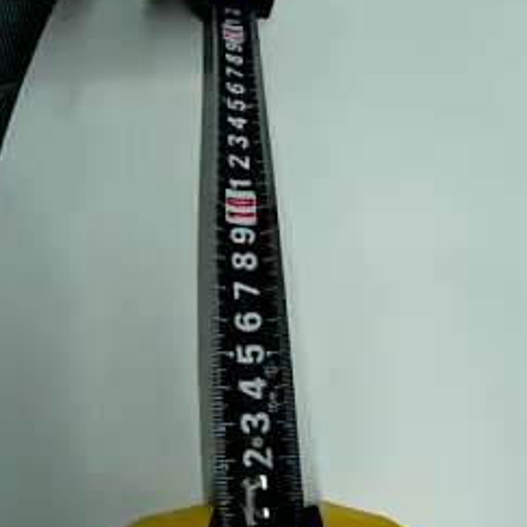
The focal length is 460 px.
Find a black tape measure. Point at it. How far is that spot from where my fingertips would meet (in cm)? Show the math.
Where the fingertips would meet: at (279, 483), depth ≈ 12.5 cm
Black tape measure: at (256, 480), depth ≈ 10.9 cm
Forward = object depth − fingertip depth = 10.9 − 12.5 = -1.6 cm
Right of the fingertips ≈ -0.6 cm
Down from the fingertips ≈ -0.9 cm
Straight-line distance = √(forward² + right² + down²) = √((-1.6)² + (-0.6)² + (-0.9)²) = 1.9 cm
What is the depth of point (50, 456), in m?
0.125
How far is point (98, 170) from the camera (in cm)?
16.6
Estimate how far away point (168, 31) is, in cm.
20.0
